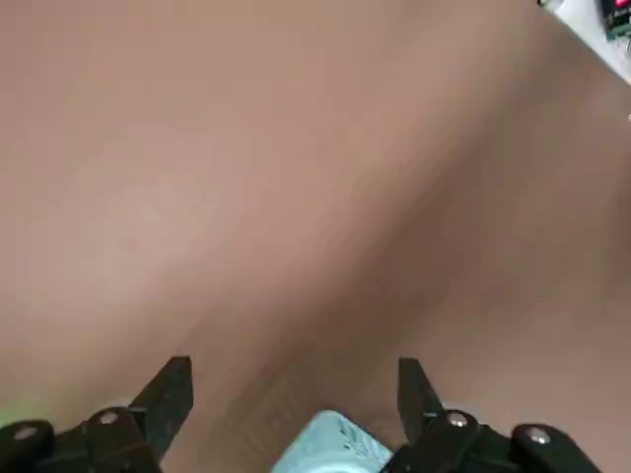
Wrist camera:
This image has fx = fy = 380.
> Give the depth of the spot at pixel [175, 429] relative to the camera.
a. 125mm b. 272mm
a
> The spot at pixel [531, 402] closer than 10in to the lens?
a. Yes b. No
b
